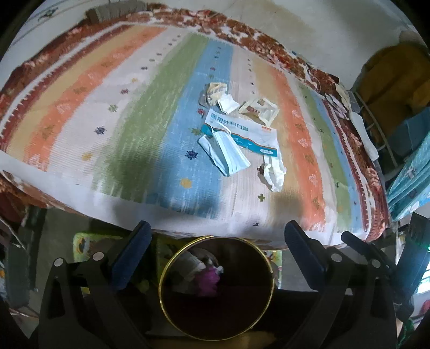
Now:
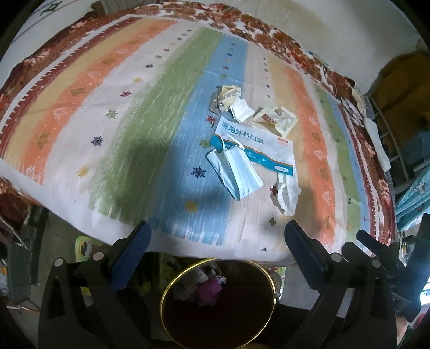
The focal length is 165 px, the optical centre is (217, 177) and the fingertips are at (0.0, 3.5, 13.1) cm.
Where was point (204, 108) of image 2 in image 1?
[194, 102]
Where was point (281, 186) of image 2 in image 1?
[267, 166]
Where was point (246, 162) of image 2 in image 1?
[234, 146]
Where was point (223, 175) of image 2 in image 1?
[214, 156]
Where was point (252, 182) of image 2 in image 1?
[240, 162]
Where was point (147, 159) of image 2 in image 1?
[145, 144]
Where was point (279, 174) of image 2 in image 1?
[264, 156]
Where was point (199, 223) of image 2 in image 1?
[193, 197]
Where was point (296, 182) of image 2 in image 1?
[281, 163]
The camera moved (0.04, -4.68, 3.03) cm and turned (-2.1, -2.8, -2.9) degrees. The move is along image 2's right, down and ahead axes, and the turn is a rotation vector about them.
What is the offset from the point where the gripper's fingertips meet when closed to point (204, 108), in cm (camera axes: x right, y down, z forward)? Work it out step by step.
Same point in image 1: (194, 102)
Lens distortion: too large to triangulate
Depth: about 32.4 cm
Right of the camera: about -2.7 cm
Down from the camera: about -14.6 cm
From the fingertips = (right, down, depth) - fingertips = (-2.7, -14.6, 32.4) - (0.0, 3.5, 13.1) = (-2.7, -18.1, 19.3) cm
If I closed now, would that point be between the fingertips? no
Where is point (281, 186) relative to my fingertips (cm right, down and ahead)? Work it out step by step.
Same point in image 1: (267, 166)
Lens distortion: small
Without the rotation = (267, 166) rotated by (2.1, 2.8, 2.9) degrees = (277, 162)
Shift in y = 162 - 186 = -24 px
Pixels from centre = 162 - 177 = -15 px
Depth = (focal length * move down - pixels from centre * move ahead) / shift = (165 * (-4.68) - (-15) * 3.03) / (-24) = (-772.2 - (-45.45)) / (-24) = -726.75 / (-24) = 30.3 cm
Right of the camera: about 12.3 cm
Down from the camera: about 1.7 cm
From the fingertips = (right, down, depth) - fingertips = (12.3, 1.7, 30.3) - (0.0, 3.5, 13.1) = (12.3, -1.8, 17.2) cm
If I closed now, would that point be between the fingertips? no
